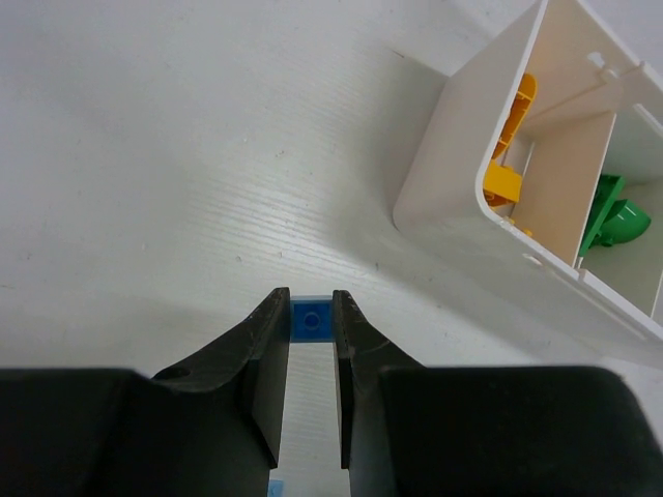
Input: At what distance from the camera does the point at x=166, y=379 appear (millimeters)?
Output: 70 mm
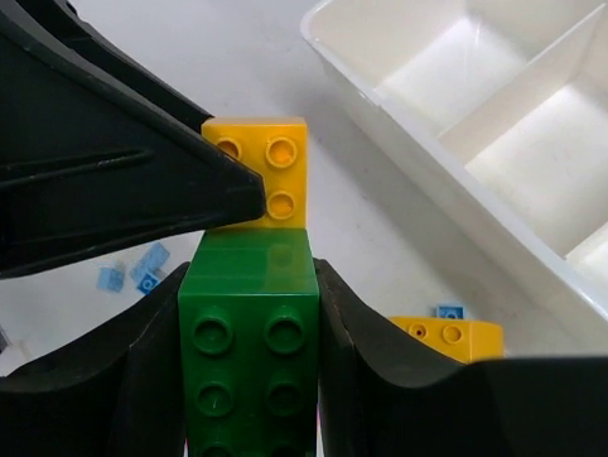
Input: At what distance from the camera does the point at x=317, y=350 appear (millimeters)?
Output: 111 mm
